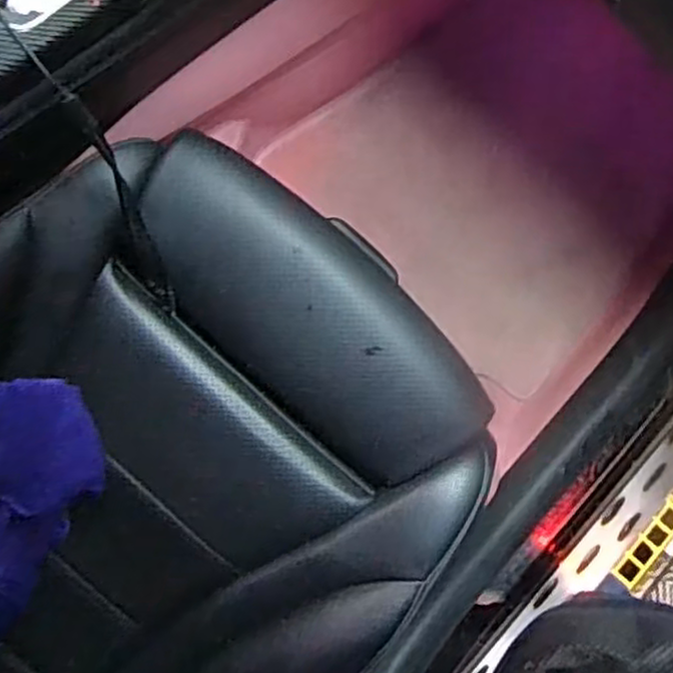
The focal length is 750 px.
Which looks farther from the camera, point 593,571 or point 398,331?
point 593,571

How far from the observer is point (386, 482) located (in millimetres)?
671

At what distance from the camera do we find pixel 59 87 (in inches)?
20.94

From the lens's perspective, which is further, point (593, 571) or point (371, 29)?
point (593, 571)

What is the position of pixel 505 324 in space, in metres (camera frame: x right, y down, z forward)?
(0.214, -0.015, 0.941)

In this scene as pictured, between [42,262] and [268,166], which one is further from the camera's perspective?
[268,166]

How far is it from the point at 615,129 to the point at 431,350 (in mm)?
439

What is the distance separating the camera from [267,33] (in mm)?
790

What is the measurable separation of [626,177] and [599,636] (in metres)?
0.580

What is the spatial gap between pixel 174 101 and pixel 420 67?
0.339m

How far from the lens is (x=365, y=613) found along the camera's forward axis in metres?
0.670

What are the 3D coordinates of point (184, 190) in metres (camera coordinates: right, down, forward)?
(-0.125, -0.121, 0.614)

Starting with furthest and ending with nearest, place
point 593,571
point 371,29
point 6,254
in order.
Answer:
point 593,571 → point 371,29 → point 6,254

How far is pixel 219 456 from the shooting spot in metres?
0.692

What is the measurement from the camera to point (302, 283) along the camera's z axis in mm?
634

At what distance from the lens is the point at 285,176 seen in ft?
2.977

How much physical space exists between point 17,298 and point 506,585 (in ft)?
2.047

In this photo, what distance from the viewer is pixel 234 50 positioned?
76.8 centimetres

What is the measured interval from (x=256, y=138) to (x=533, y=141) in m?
0.347

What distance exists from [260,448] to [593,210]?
53.8 centimetres

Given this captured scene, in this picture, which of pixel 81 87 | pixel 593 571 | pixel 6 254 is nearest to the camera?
pixel 81 87

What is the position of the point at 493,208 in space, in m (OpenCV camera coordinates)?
(0.200, -0.163, 0.940)

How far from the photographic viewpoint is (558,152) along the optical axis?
92.5 centimetres
